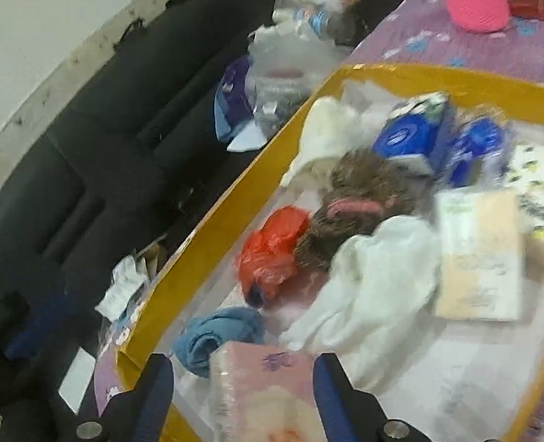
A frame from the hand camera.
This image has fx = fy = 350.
<question>What's the extra depth of the spot at x=246, y=137 beyond the spot at x=543, y=242? Roughly is fine.</question>
<answer>91 cm.</answer>
<question>What's the extra depth of the spot at x=154, y=132 beyond the spot at x=503, y=386? Roughly is fine.</question>
<answer>90 cm.</answer>
<question>What's the extra depth of the spot at x=260, y=89 beyond the spot at x=413, y=87? Roughly is fine.</question>
<answer>70 cm.</answer>
